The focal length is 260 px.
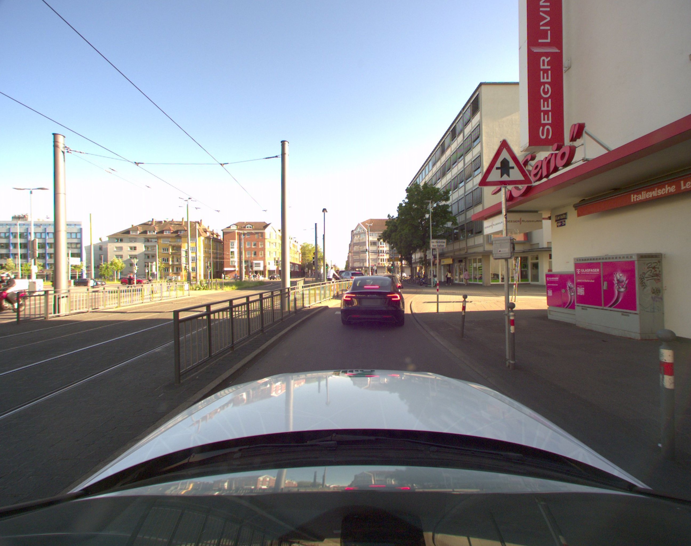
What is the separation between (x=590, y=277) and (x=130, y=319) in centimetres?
1327

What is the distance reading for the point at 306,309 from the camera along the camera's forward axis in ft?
32.3

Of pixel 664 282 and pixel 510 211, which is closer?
pixel 664 282

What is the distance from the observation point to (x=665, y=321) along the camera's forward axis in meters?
5.16

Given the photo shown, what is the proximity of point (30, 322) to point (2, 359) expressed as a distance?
5.27m

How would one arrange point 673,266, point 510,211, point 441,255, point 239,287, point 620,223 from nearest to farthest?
point 673,266 → point 620,223 → point 510,211 → point 239,287 → point 441,255

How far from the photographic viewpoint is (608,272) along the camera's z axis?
5.74 m

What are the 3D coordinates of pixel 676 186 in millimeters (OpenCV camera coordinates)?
(5845, -1506, 4635)

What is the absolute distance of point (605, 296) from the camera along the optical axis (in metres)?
5.83

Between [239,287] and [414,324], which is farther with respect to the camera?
[239,287]

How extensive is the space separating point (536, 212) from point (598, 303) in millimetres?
3300

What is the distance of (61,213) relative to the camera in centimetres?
926

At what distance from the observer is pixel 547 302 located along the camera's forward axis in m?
7.67

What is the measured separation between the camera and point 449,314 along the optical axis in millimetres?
8869

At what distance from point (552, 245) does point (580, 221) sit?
43.3 inches

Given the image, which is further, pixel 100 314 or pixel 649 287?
pixel 100 314

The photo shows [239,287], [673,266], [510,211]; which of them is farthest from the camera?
[239,287]

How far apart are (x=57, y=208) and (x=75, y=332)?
5.53 meters

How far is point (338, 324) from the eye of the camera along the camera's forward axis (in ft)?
23.6

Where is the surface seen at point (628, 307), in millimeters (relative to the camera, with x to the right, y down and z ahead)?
(5750, 742, 5342)

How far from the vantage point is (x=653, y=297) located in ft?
17.2

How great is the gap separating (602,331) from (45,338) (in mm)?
12948

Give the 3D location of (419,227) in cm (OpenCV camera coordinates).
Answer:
(787, -493, 2930)
